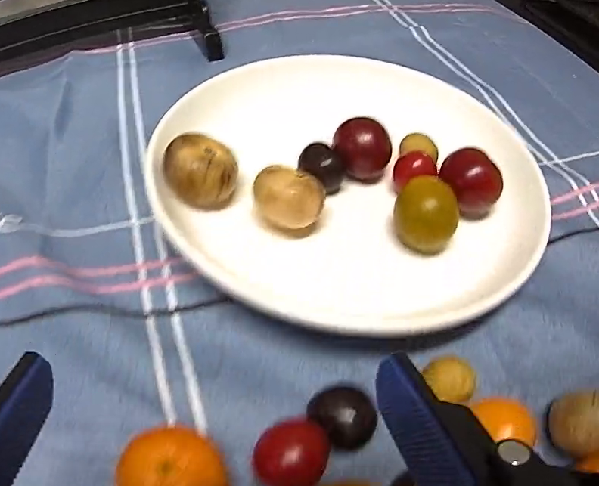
Measured in 3D, the distance from the blue tablecloth at x=31, y=174 to the loose oranges at x=171, y=478 is 25.0 cm.
The blue tablecloth at x=31, y=174 appears at a camera distance of 29.6 cm.
Relative to the camera, the spot at pixel x=130, y=268 is deeper than the loose oranges at x=171, y=478 by 9.9 cm.
In this image, the depth of the spot at pixel x=410, y=374 is roughly 10.8 cm.
The distance from the spot at pixel x=475, y=456 to the spot at pixel x=218, y=381 is 15.2 cm.
